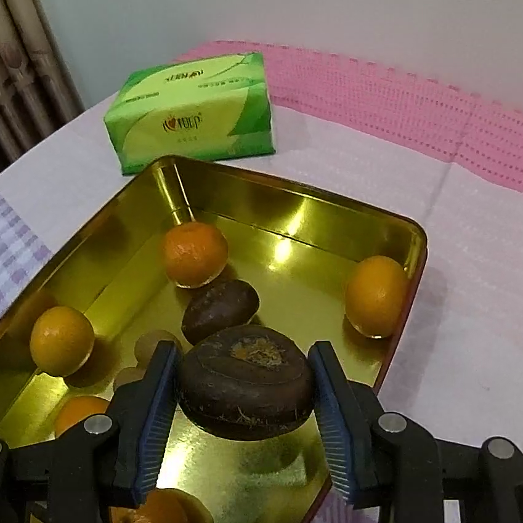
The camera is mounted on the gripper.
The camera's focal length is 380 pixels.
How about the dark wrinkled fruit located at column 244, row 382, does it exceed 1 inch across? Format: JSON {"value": true}
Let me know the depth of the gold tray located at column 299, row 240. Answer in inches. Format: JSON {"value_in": 9.0}
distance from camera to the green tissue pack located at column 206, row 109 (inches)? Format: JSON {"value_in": 10.5}
